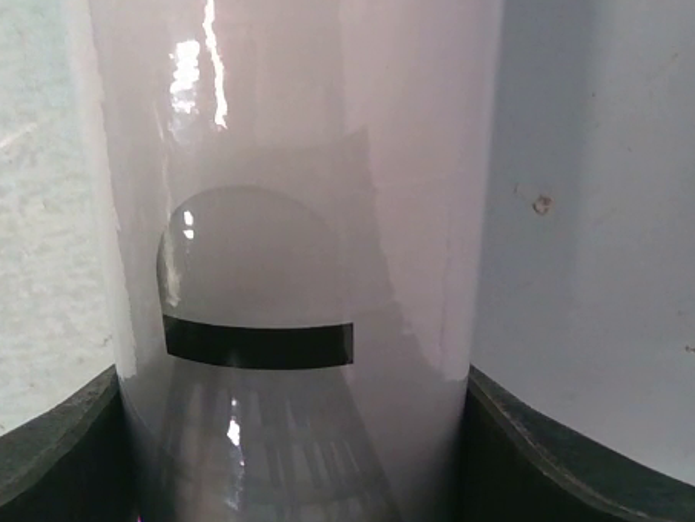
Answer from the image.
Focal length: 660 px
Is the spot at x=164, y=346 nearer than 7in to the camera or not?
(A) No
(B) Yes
B
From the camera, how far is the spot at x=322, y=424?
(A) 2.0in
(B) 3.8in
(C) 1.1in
B
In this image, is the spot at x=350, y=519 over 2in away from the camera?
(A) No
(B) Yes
B
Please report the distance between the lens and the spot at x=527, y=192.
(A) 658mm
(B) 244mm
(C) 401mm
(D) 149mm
D
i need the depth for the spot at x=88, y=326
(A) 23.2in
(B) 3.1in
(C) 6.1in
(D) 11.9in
C
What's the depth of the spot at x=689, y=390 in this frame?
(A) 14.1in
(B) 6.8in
B
